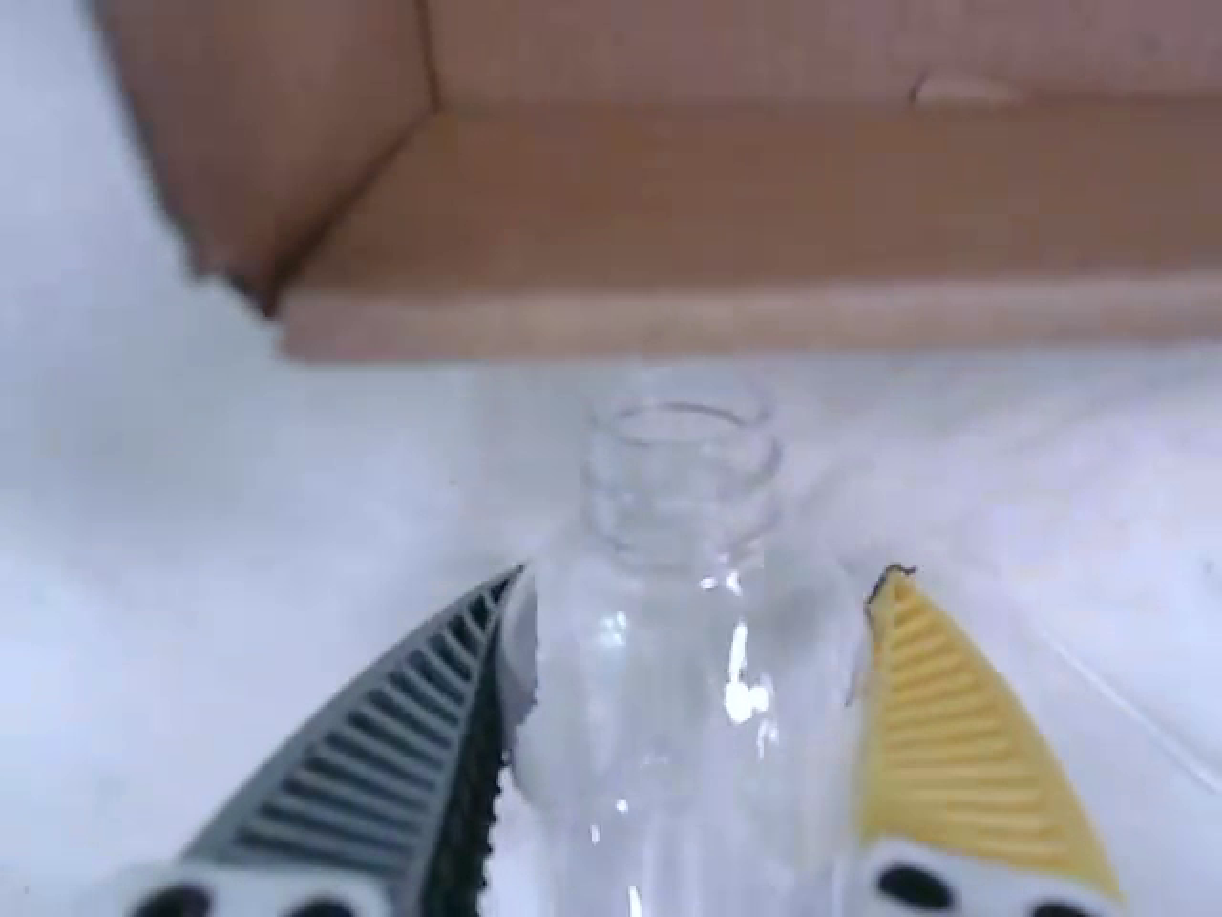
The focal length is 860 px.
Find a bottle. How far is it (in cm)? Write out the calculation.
Location: (621, 635)
Endpoints: (501, 642), (867, 642)
Apparent size = 867 - 501 = 366 px
Real size ≈ 4.6 cm
Depth = focal length * real size / apparent size = 860 * 4.6 / 366 = 10.8 cm
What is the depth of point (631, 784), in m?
0.103
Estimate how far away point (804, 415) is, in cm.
11.7
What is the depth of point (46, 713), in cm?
14.6
